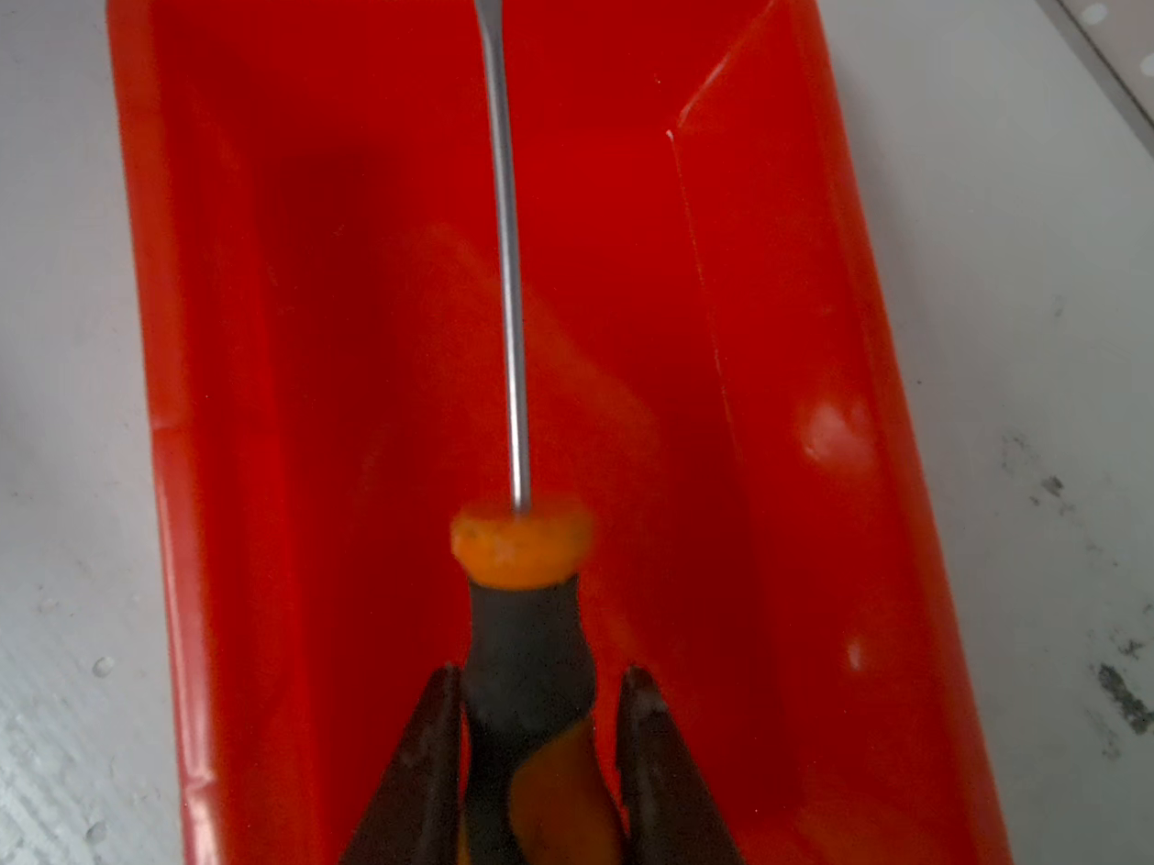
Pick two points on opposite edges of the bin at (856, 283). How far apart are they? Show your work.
True size ≈ 13.3 cm
Edge pixels: (154, 466), (903, 397)
Size in pixels = sqrt((903 - 154)^2 + (466 - 397)^2) = 752 px
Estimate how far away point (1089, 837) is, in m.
0.179
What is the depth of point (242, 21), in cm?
11.1
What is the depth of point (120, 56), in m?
0.101
